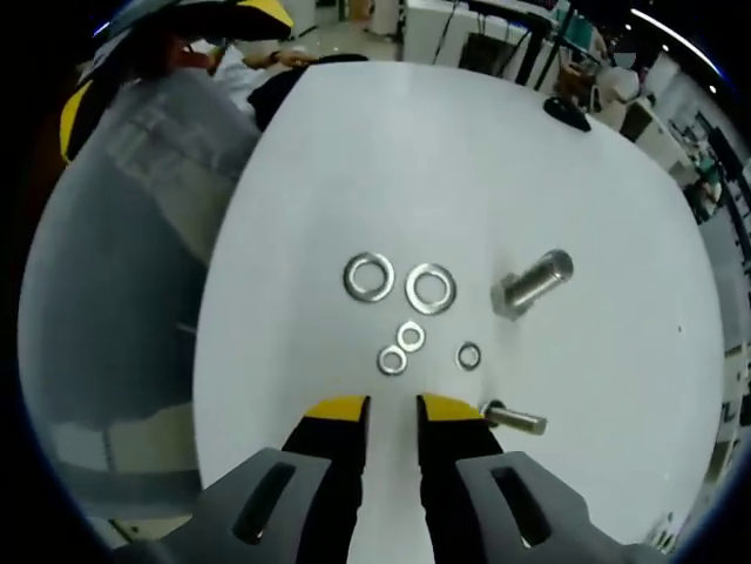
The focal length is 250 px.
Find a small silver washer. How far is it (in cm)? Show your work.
Position in the image: (411, 326)
Endpoints: (400, 326), (420, 347)
Span in the image = sqrt((420 - 400)**2 + (347 - 326)**2) = 29 px
Real span ~ 1.9 cm
Distance = focal length * real span / span in the image = 250 * 1.9 / 29 = 16.4 cm
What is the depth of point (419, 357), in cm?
15.0
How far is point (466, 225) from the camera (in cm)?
18.3
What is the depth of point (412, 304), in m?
0.16
